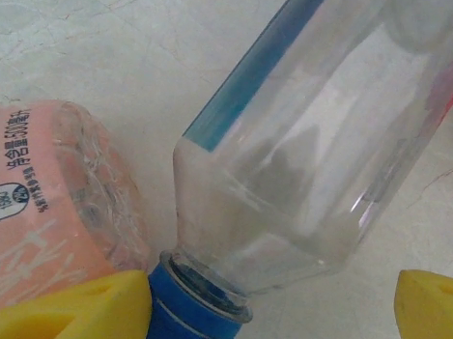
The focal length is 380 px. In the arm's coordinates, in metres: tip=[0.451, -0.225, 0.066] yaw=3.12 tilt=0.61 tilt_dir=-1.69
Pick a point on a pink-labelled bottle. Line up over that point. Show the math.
Pink-labelled bottle: pixel (34, 204)
Spot straight below the gripper: (264, 264)
Offset right in the image ≈ -0.050 m
Offset up in the image ≈ 0.021 m
Image right, in the arm's axes = (cos(yaw), sin(yaw)) = (cos(3.12), sin(3.12)) = (-1.000, 0.022)
Image up, in the arm's axes = (-sin(yaw), cos(yaw)) = (-0.022, -1.000)
Move = offset right × image right + offset up × image up = -0.050 × (-1.000, 0.022) + 0.021 × (-0.022, -1.000) = (0.050, -0.022) m
New position = tip + move = (0.451, -0.225) + (0.050, -0.022) = (0.501, -0.247) m
Length of the move = √(0.050² + (-0.022)²) = 0.055 m
Lined up already (within 0.02 m)? 0.055 ≥ 0.02, so no
